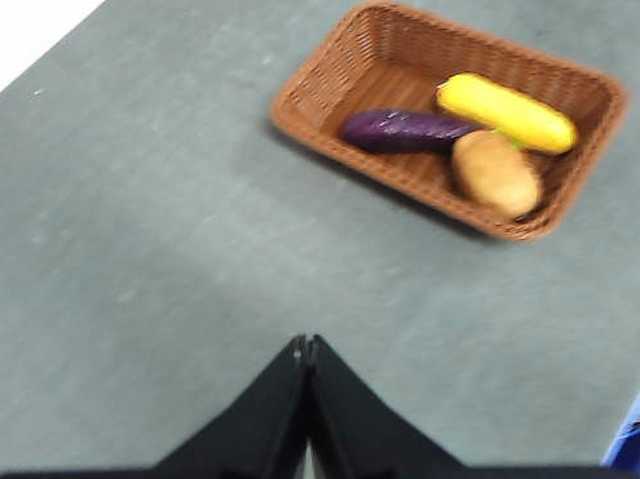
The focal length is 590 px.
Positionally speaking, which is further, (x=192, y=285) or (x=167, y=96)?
(x=167, y=96)

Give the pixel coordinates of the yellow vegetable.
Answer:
(507, 112)

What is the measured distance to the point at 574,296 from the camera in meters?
0.515

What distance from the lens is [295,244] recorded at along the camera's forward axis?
579mm

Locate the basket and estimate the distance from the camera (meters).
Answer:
(310, 87), 0.611 meters

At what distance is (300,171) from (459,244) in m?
0.183

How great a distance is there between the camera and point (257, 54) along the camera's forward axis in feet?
2.351

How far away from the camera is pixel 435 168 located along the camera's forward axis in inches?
22.97

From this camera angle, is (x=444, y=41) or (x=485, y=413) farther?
(x=444, y=41)

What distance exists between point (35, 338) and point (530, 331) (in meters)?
0.464

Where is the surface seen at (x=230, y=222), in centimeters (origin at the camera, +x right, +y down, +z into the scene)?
(-9.2, -1.7, 60.5)

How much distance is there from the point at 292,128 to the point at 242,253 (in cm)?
13.4

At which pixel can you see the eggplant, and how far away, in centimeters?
(401, 128), 56.0 centimeters

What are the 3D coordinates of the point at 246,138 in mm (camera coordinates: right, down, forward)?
(-83, -113, 656)

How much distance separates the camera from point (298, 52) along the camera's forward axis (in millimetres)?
708

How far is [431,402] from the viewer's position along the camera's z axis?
0.489 metres

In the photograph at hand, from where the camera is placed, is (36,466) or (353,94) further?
(353,94)

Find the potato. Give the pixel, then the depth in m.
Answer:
(497,172), 0.515 m

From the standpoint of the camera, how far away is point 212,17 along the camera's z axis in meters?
0.763

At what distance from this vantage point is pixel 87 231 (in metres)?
0.628

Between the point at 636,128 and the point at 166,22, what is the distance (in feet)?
1.885
